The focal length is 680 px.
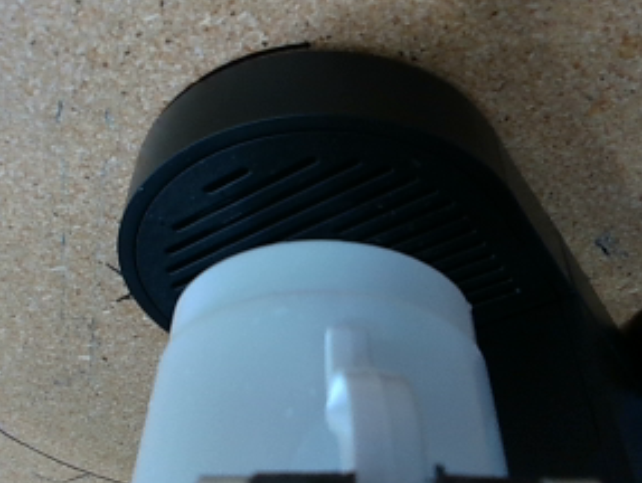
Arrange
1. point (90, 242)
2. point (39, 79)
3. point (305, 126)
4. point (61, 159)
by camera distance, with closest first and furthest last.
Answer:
point (305, 126) → point (39, 79) → point (61, 159) → point (90, 242)

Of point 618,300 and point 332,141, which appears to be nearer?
point 332,141

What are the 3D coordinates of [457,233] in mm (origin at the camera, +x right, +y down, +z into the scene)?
(38, -2, 190)

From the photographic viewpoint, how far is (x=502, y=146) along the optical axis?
0.649ft

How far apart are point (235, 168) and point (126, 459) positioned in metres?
0.249

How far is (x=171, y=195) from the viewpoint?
0.585 feet

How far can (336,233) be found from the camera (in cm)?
19.0

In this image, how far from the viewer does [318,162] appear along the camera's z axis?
6.71 inches

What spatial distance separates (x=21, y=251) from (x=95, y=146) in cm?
6.1

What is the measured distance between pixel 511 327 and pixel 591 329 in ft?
0.077

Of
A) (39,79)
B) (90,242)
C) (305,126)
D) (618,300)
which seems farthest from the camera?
(618,300)

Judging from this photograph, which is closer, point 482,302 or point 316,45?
point 316,45

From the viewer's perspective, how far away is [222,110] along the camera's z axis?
0.556ft

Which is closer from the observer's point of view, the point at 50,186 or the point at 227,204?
the point at 227,204

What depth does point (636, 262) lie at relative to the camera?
246 millimetres

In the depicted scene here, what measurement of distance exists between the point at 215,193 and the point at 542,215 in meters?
0.102

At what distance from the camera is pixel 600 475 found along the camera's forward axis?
17.7 cm

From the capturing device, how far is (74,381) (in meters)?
0.307

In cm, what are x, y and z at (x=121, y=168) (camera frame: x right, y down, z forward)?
(-6.2, -2.3, 21.2)

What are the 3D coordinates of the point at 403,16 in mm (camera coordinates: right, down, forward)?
(21, -57, 175)

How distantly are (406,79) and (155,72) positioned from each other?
0.222 ft

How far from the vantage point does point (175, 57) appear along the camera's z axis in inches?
7.20

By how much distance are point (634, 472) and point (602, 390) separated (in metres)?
0.024
